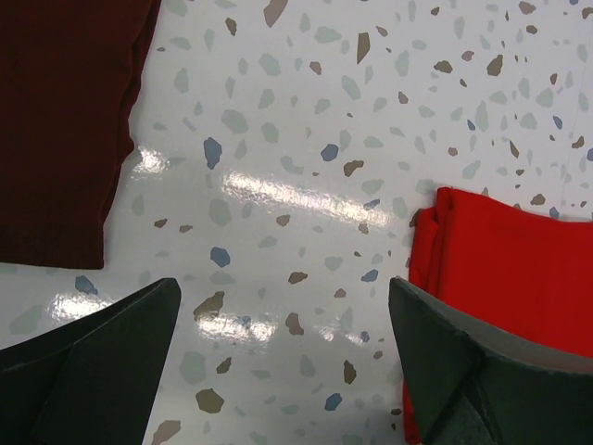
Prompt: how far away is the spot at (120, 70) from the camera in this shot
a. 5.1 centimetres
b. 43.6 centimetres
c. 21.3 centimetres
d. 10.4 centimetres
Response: c. 21.3 centimetres

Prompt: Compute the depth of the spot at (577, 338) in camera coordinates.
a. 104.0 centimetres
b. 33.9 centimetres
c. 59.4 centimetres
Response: b. 33.9 centimetres

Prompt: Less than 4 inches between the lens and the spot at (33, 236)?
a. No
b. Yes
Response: a. No

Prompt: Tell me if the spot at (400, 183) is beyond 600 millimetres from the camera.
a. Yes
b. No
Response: b. No

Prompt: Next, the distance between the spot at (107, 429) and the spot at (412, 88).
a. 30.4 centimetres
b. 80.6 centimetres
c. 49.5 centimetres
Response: a. 30.4 centimetres

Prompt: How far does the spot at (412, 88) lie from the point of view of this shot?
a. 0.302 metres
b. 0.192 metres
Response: a. 0.302 metres

